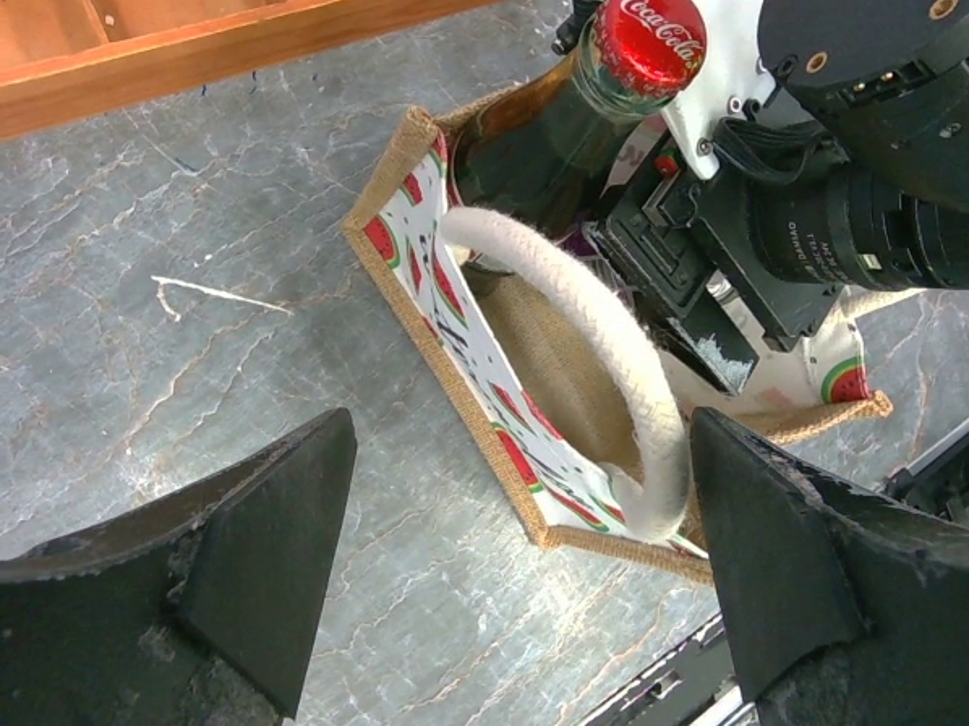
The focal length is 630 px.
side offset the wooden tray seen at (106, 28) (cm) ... left by 19
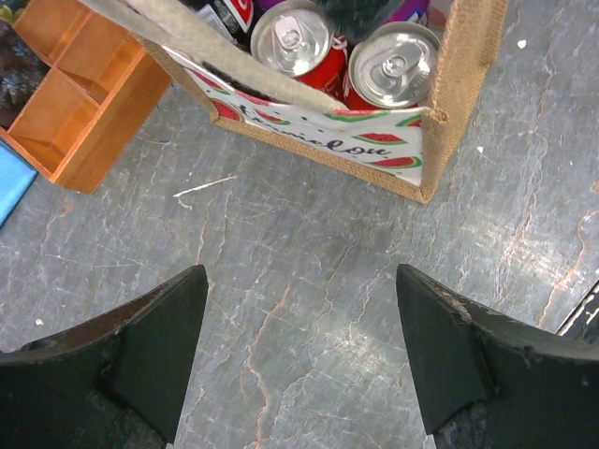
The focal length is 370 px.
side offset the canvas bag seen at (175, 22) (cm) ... left by 4
